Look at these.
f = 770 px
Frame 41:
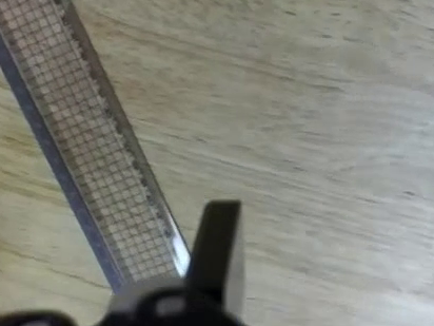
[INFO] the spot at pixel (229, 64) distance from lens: 38 centimeters
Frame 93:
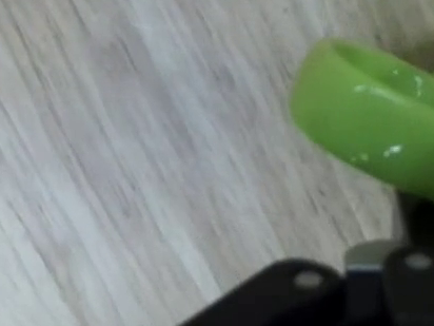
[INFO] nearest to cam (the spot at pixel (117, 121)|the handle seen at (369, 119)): The handle seen at (369, 119)
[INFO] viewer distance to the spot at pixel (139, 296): 27 centimeters
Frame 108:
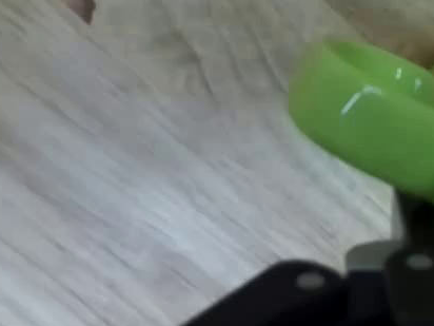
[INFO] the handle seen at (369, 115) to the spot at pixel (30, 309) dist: 15 centimeters
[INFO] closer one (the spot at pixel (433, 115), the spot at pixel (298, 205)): The spot at pixel (433, 115)
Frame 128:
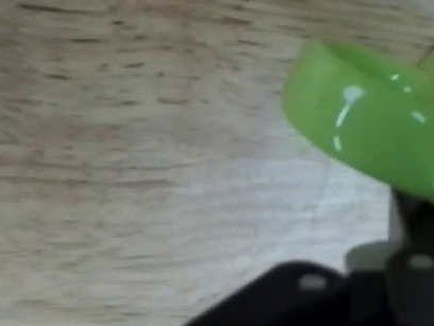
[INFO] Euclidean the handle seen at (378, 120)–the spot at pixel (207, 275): 10 centimeters
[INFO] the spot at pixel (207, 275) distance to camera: 24 centimeters
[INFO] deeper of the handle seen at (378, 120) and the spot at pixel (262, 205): The spot at pixel (262, 205)
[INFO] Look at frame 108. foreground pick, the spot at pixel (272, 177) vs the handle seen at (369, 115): The handle seen at (369, 115)
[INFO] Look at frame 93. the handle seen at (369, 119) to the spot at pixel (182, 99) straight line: 10 centimeters
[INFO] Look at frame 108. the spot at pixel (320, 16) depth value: 22 centimeters
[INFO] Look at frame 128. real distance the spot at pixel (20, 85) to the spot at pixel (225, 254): 8 centimeters
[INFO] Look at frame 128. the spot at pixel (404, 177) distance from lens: 15 centimeters
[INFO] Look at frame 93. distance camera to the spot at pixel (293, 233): 25 centimeters
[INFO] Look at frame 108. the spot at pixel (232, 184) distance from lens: 24 centimeters
